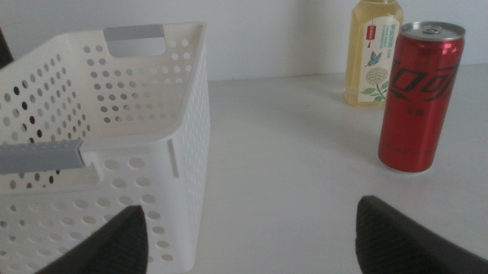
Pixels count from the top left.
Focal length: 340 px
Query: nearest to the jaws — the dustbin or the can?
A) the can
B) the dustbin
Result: A
